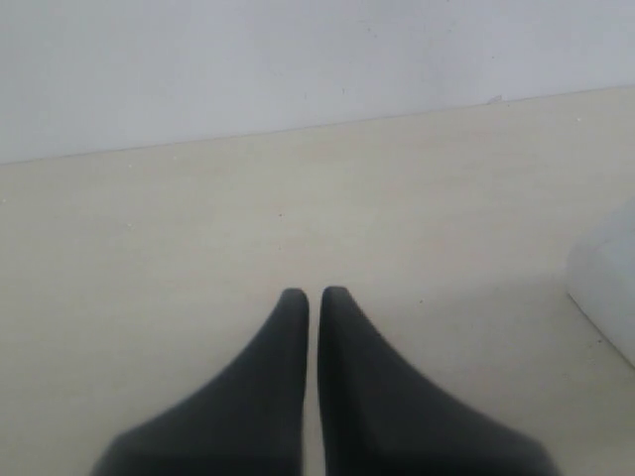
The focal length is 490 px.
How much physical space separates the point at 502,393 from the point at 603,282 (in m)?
0.099

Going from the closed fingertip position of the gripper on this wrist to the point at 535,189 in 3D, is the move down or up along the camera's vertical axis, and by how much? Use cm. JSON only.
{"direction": "up", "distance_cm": 5.9}

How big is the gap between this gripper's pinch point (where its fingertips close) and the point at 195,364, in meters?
0.253

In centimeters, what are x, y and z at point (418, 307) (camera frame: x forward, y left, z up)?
(37.6, -7.9, -7.1)

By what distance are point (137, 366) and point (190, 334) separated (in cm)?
4.2

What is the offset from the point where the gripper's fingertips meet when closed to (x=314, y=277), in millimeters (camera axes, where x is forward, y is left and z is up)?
(294, 3, -20)

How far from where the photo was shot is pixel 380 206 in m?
0.498

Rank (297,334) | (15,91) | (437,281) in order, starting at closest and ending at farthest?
(297,334), (437,281), (15,91)

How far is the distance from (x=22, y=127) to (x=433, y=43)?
54.3cm

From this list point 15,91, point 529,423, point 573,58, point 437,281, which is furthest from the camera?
point 573,58

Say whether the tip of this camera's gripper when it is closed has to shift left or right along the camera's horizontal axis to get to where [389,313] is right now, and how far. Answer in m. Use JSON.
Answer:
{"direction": "right", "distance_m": 0.055}

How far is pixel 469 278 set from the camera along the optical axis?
400 mm

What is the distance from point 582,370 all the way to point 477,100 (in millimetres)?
464

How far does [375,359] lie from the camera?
8.2cm

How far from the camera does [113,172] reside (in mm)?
608

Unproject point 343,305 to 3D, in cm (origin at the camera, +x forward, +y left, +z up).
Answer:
(10.5, -0.6, -1.9)

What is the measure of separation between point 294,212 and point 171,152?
0.781 feet

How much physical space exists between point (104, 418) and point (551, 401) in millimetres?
280

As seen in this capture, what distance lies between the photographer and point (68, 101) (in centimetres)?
62.5

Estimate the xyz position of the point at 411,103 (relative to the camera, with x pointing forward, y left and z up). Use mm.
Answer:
(687, -134, 158)

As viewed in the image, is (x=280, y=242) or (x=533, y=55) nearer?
(x=280, y=242)

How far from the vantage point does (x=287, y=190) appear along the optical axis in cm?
53.8

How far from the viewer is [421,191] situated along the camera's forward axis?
0.516 meters

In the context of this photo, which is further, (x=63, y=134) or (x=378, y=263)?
(x=63, y=134)

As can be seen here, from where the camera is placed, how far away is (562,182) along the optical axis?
511mm

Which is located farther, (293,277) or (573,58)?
(573,58)

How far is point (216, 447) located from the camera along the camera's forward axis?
0.053 meters
